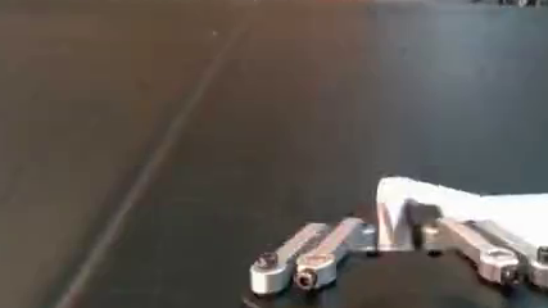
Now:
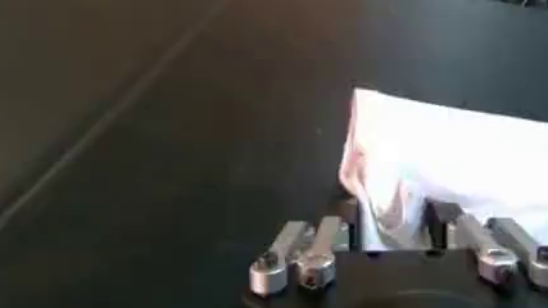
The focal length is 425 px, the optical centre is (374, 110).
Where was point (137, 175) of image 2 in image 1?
out of view
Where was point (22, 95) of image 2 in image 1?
out of view
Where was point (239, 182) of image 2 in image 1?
out of view
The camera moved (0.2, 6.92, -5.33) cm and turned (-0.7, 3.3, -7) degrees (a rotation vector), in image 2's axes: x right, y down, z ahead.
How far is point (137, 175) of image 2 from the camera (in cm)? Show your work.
Match in image 1: out of view, so can't triangulate
Estimated depth ≈ 21.6 cm
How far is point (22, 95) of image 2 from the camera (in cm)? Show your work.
Match in image 1: out of view, so can't triangulate
Estimated depth ≈ 24.8 cm
